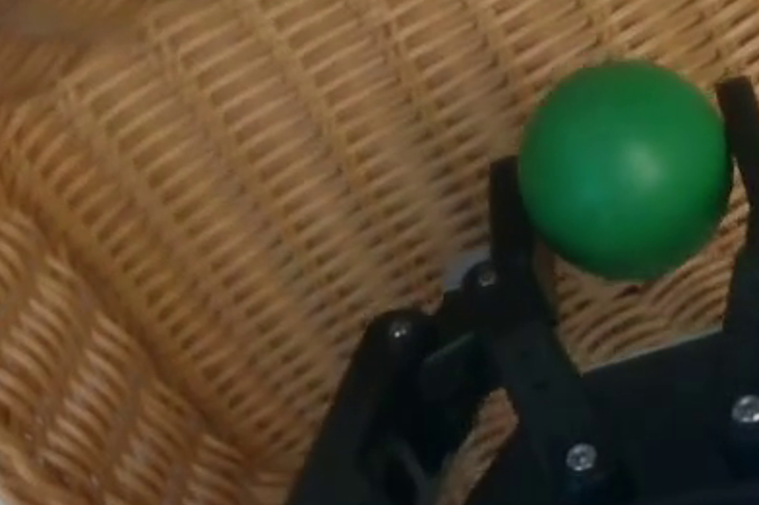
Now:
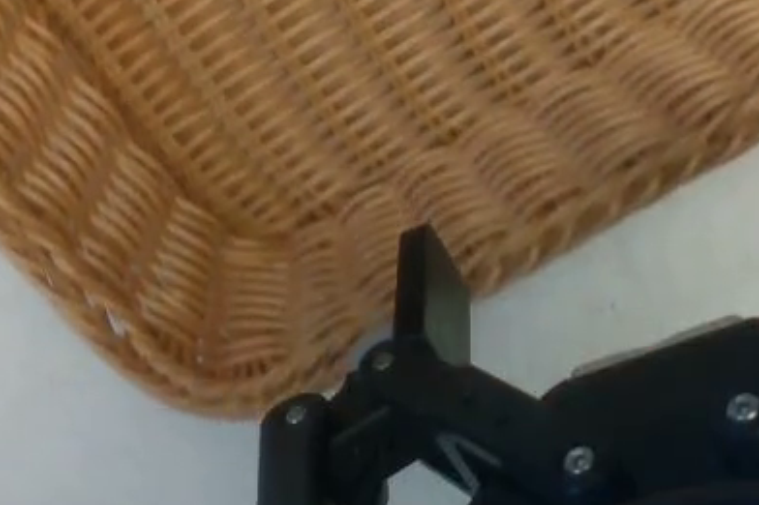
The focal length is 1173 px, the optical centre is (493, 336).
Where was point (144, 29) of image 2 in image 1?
[172, 261]
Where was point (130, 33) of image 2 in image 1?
[158, 266]
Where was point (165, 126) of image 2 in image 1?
[193, 362]
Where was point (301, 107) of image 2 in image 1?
[336, 337]
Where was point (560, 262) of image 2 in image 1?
hidden
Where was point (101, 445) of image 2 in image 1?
out of view
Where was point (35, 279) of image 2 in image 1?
out of view
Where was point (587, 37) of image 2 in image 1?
hidden
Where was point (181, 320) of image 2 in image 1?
out of view
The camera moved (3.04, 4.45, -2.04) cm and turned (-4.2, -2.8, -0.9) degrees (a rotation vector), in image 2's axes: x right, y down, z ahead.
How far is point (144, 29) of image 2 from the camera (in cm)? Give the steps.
Match in image 1: (172, 261)
Lens distortion: small
Corrected for the turn = (172, 261) rotated by (4.2, 2.8, 0.9) degrees = (233, 171)
Disparity in y = 171 - 29 = 142 px
Pixels from centre = 171 - 336 = -165 px
Depth = (focal length × move down - pixels from centre × move ahead) / disparity = (1173 × 4.45 - (-165) × (-2.04)) / 142 = (5219.85 - 336.6) / 142 = 4883.25 / 142 = 34.4 cm
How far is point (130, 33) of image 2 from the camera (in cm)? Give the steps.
Match in image 1: (158, 266)
Lens distortion: small
Corrected for the turn = (158, 266) rotated by (4.2, 2.8, 0.9) degrees = (219, 176)
Disparity in y = 176 - 33 = 143 px
Pixels from centre = 176 - 336 = -160 px
Depth = (focal length × move down - pixels from centre × move ahead) / disparity = (1173 × 4.45 - (-160) × (-2.04)) / 143 = (5219.85 - 326.4) / 143 = 4893.45 / 143 = 34.2 cm
